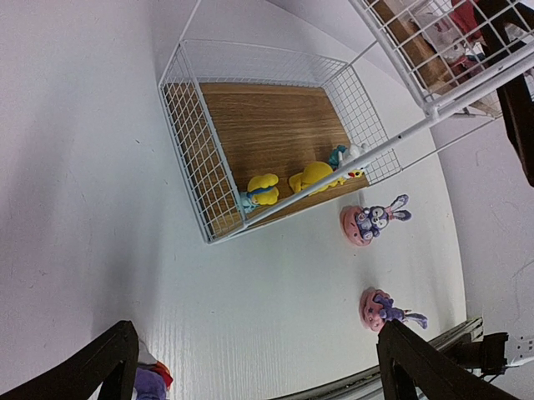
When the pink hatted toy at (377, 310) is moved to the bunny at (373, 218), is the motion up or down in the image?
up

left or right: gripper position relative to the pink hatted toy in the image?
left

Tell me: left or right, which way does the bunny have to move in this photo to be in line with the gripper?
left

